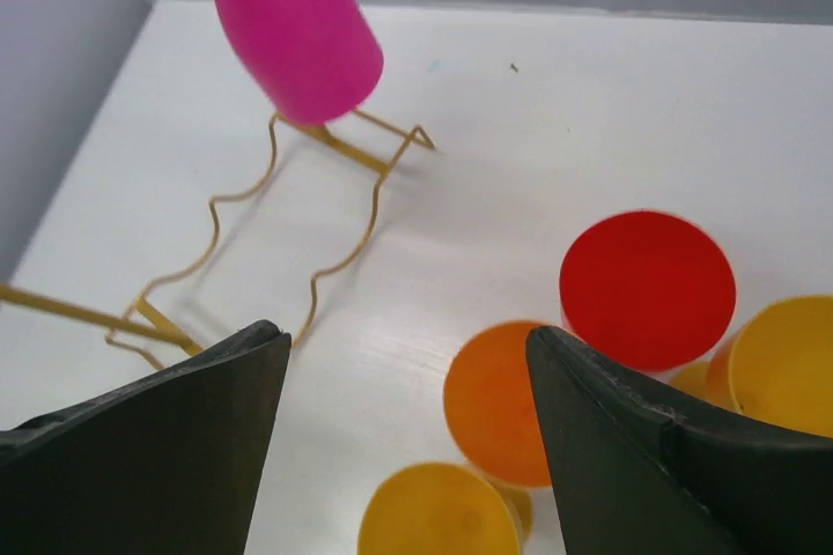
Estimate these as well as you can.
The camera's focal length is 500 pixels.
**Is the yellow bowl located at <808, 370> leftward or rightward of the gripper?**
right

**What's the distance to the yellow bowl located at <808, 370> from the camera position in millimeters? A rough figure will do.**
254 mm

